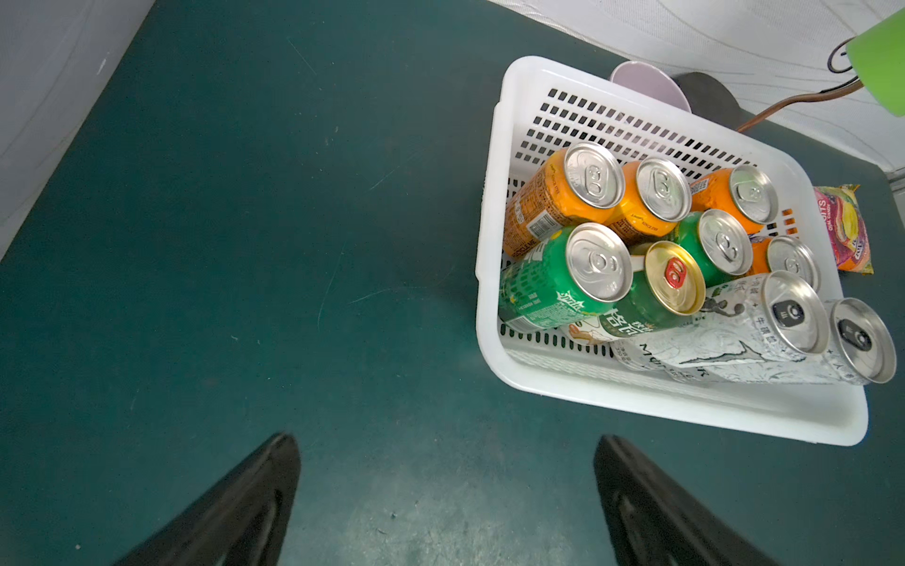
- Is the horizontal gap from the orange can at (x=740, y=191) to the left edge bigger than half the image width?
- yes
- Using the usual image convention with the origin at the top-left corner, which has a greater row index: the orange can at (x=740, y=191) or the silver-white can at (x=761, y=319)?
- the silver-white can
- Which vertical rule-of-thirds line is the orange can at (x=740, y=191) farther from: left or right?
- left
